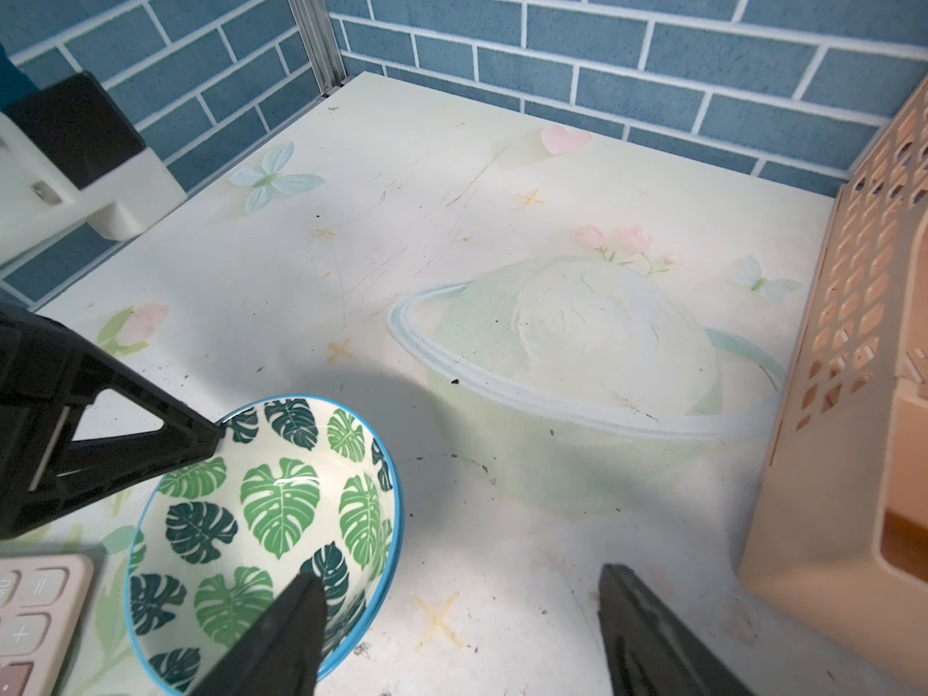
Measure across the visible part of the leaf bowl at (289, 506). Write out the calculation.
Actual size ≈ 12.6 cm
Opposite edges: (130, 555), (402, 527)
Size in the image = √((402 − 130)² + (555 − 527)²) = 273 px
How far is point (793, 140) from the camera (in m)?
0.336
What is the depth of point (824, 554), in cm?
14.5
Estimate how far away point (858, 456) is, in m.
0.152
